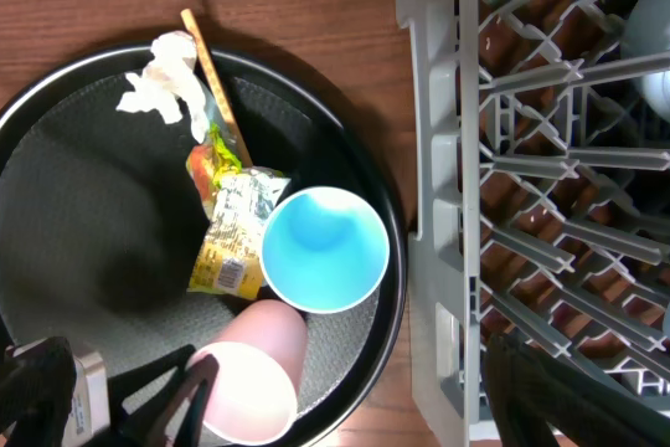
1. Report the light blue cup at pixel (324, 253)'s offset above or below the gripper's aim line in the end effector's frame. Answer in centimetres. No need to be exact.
down 8
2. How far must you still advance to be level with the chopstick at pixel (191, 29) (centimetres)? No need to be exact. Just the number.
23
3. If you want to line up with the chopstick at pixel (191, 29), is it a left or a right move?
left
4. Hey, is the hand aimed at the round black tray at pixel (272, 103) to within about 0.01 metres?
No.
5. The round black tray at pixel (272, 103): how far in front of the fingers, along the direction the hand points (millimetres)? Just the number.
240
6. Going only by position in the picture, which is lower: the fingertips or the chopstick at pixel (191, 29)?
The fingertips.
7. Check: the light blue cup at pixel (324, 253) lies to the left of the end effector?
No.
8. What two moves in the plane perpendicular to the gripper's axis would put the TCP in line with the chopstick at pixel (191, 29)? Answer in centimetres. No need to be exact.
left 6; up 8
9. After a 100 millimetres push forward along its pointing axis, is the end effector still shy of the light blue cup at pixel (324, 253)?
Yes.
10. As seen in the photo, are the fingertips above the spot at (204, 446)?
Yes.
